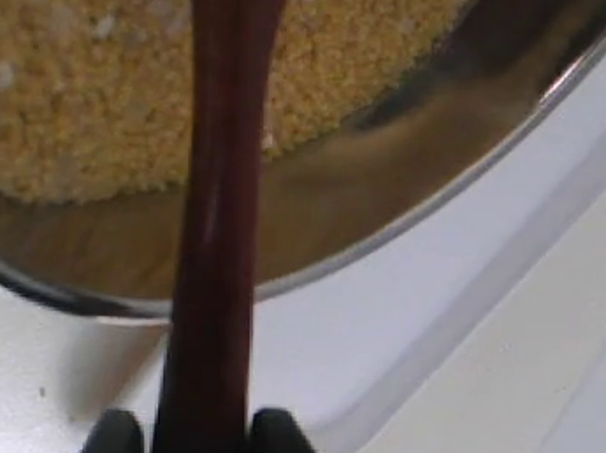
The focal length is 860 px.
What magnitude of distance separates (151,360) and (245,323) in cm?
14.7

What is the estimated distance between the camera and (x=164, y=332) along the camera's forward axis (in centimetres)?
24.7

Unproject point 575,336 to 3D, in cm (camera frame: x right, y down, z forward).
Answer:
(16.8, 6.9, 56.6)

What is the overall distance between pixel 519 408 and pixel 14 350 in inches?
18.01

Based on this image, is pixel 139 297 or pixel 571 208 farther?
pixel 571 208

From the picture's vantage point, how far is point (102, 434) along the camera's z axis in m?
0.104

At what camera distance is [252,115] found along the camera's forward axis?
103 mm

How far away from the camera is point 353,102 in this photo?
15.3 cm

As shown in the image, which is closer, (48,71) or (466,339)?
(48,71)

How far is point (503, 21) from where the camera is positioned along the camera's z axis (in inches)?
6.08

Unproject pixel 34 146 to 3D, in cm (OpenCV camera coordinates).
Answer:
(-3.3, -1.0, 10.3)

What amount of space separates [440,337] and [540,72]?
0.831 feet

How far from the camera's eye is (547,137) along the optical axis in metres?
0.336

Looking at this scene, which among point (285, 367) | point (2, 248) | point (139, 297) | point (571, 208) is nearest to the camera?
point (2, 248)

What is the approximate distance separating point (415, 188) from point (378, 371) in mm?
245

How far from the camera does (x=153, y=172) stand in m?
0.128

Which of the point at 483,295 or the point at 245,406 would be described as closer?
the point at 245,406

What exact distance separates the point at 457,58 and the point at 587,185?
0.794 feet

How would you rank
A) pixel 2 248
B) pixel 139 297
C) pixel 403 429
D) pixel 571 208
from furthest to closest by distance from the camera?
1. pixel 403 429
2. pixel 571 208
3. pixel 139 297
4. pixel 2 248

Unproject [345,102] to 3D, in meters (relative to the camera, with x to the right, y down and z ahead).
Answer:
(0.007, -0.021, 0.151)

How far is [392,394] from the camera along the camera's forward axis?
399mm

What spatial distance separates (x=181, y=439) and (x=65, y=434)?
0.528 ft

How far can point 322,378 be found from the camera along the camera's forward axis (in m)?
0.347
